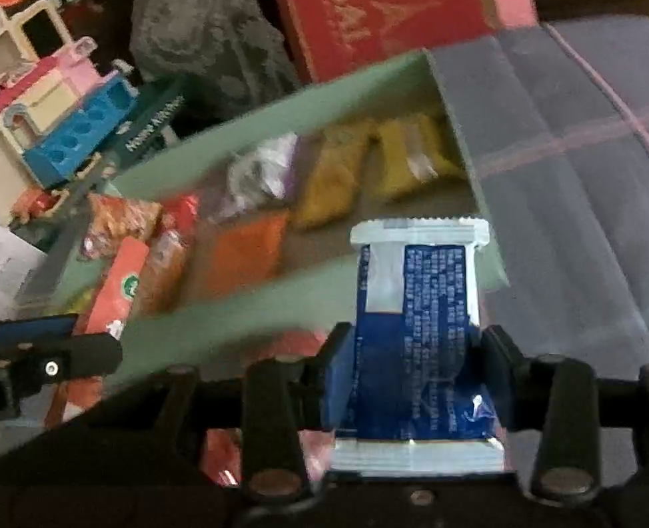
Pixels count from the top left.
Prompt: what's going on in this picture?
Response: a black robot gripper is holding a blue and white packet in front of a pale green box with colorful packets in it, on a grey cloth.

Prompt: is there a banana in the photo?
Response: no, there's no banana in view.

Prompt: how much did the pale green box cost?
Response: can't tell from the photo.

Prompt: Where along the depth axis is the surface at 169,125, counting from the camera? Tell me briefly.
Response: It's 1071mm away.

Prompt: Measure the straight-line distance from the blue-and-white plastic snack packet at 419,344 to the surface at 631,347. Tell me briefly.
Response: I get 151mm.

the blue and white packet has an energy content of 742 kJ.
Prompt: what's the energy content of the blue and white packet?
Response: it's 742 kJ.

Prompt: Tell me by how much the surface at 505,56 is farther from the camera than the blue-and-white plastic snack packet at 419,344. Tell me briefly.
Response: About 314mm.

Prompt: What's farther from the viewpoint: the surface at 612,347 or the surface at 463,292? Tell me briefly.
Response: It would be the surface at 612,347.

